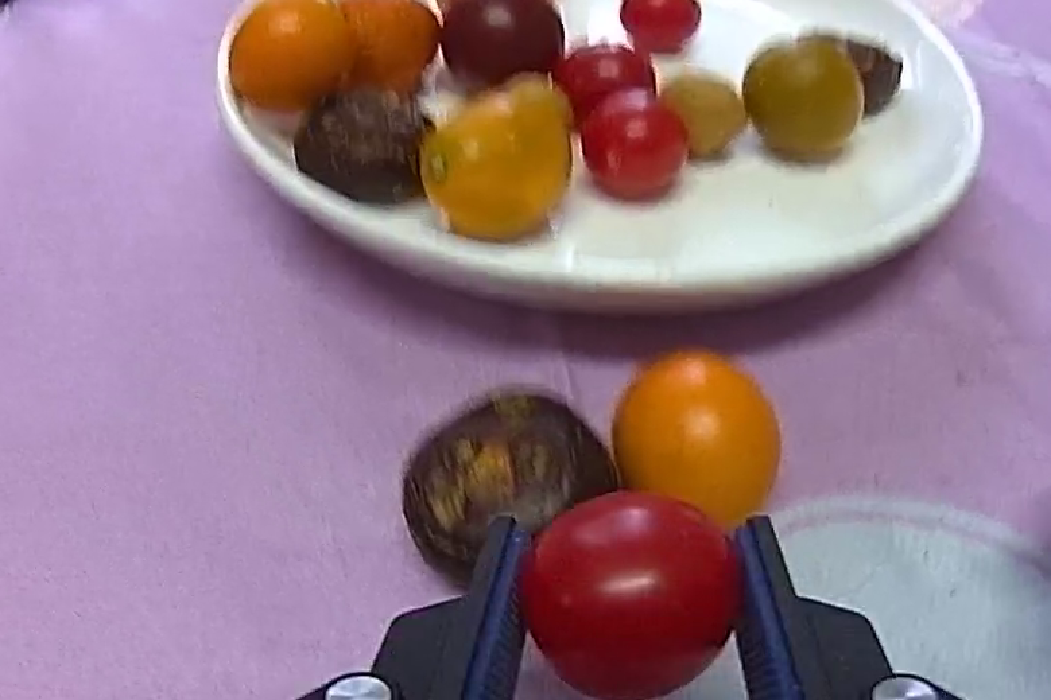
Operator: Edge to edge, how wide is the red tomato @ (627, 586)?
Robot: 0.029m
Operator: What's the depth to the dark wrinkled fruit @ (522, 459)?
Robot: I'd say 0.162m.
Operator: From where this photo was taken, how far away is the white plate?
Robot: About 0.239m from the camera.
